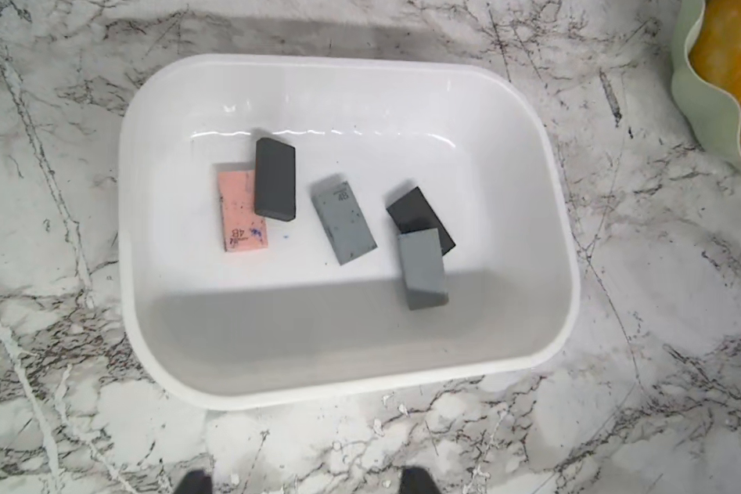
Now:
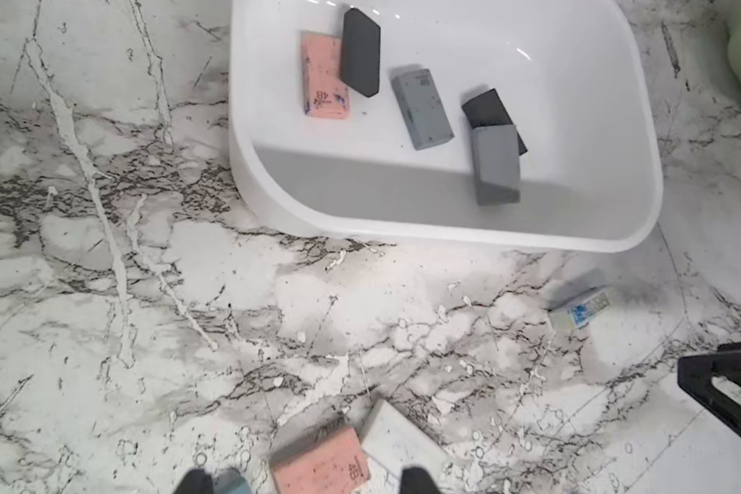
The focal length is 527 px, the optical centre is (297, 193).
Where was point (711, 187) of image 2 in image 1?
[661, 237]
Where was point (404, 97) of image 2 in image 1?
[323, 215]
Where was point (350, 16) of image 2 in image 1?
[261, 144]
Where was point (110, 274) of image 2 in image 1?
[41, 452]
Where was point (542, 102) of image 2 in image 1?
[470, 186]
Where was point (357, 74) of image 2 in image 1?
[272, 204]
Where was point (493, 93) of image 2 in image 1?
[416, 192]
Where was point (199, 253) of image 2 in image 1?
[128, 413]
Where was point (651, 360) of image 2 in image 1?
[602, 435]
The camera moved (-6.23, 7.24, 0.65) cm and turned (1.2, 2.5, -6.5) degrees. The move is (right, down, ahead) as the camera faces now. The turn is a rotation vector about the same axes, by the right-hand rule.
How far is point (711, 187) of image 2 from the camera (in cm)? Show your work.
Match in image 1: (661, 237)
Lens distortion: small
Without the rotation = (661, 237) rotated by (-1.2, -2.5, 6.5) degrees = (621, 285)
Disparity in y = 285 - 187 = 98 px
Pixels from centre = 285 - 193 = 92 px
Depth = (focal length * move down - pixels from centre * move ahead) / disparity = (527 * 7.24 - 92 * 0.65) / 98 = (3815.48 - 59.8) / 98 = 3755.68 / 98 = 38.3 cm
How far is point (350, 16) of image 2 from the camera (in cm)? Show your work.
Match in image 1: (261, 144)
Lens distortion: small, but non-square pixels can throw off triangulation
Depth by eye ≈ 30.3 cm
